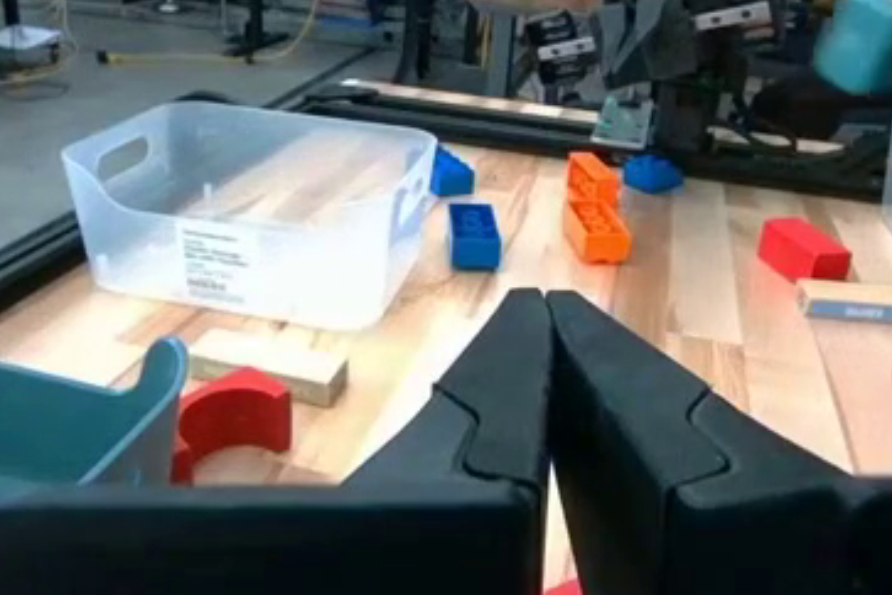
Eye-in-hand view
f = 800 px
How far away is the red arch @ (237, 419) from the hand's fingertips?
Around 10.2 in to the red arch @ (237, 419).
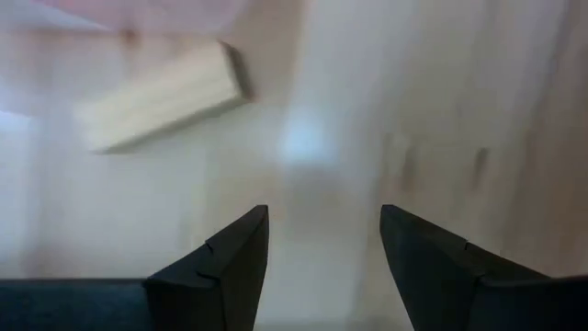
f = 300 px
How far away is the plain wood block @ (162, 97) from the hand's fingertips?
Around 3.6 in to the plain wood block @ (162, 97).
